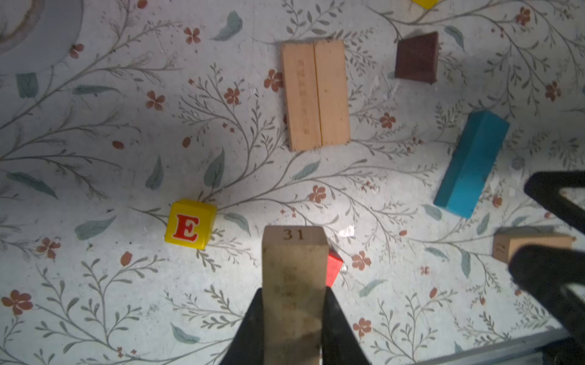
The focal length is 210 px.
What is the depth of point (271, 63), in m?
0.167
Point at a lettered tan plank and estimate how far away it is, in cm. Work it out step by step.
Location: (295, 247)
Edge pixels: (262, 295), (324, 295)
Apparent size = 324 - 262 = 62 px
True size ~ 2.4 cm
Depth = focal length * true size / apparent size = 210 * 2.4 / 62 = 8.1 cm
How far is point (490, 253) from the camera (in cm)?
21.5
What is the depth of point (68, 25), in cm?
14.1
